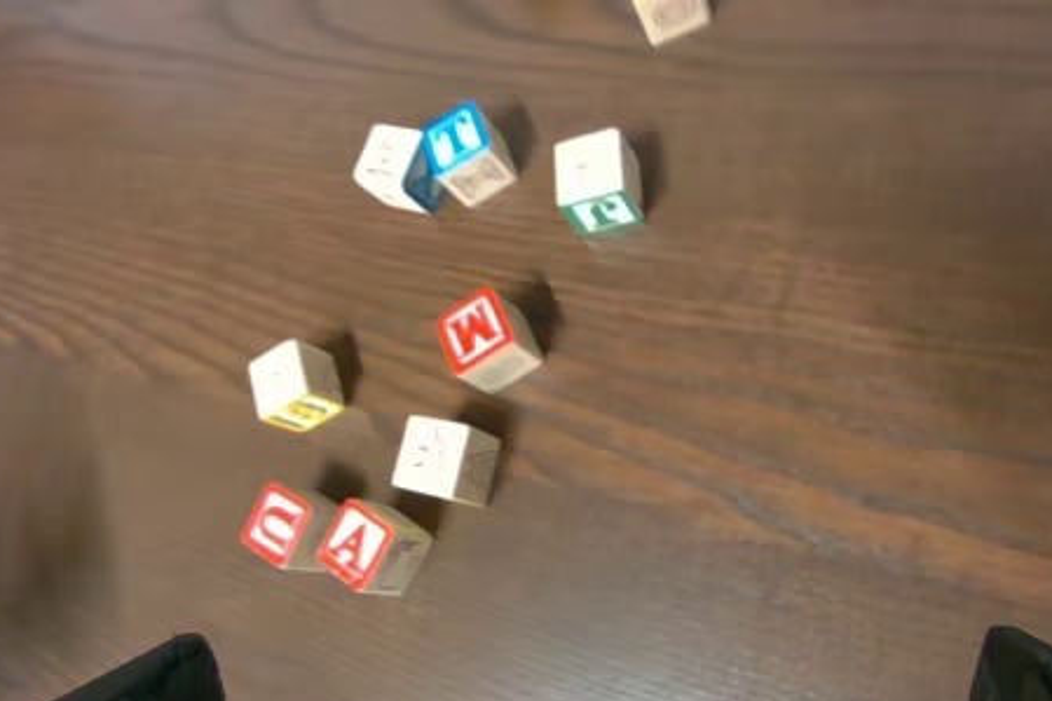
If the red-edged block at x=371, y=552 had to go to where the red-faced block at x=289, y=516 is, what would the move be in the camera's left/right, up/down and forward/back directions? Use m. Count right and up and forward as positive. [-0.042, +0.012, +0.021]
can you tell me if the red-faced block at x=289, y=516 is down or up from the green-marked cube at x=596, y=162 in the picture? down
To get to the green-marked cube at x=596, y=162, must the red-edged block at x=371, y=552 move right or left in the picture? right
Relative to the dragonfly-marked cube at x=465, y=148, how far left/right, up/down and forward/back is the red-edged block at x=371, y=552, using the camera's directions? Use m. Use signs: + is right and up and forward. [-0.034, -0.178, -0.031]
